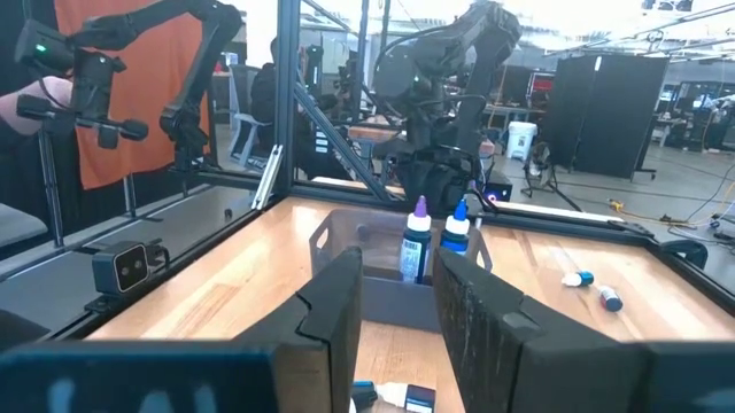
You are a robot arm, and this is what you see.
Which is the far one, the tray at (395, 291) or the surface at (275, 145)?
The surface at (275, 145)

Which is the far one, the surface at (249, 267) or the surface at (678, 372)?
The surface at (249, 267)

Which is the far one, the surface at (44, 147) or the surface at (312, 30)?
The surface at (312, 30)

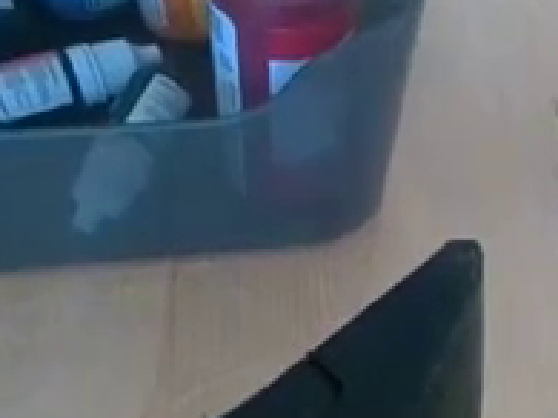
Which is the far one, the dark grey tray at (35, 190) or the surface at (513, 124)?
The surface at (513, 124)

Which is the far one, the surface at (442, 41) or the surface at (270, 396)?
The surface at (442, 41)

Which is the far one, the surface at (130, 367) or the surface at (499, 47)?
The surface at (499, 47)

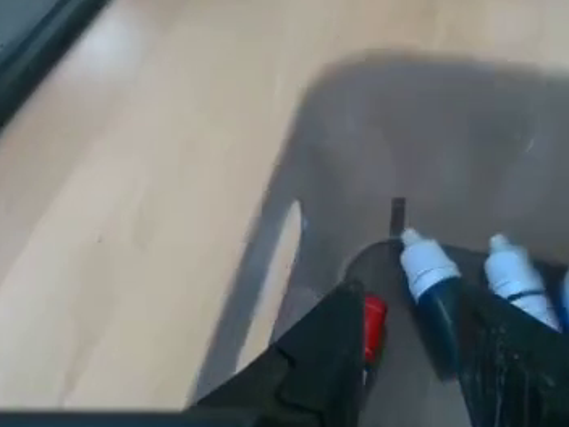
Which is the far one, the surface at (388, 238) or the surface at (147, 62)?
The surface at (147, 62)

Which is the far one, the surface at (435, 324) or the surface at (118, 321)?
The surface at (118, 321)

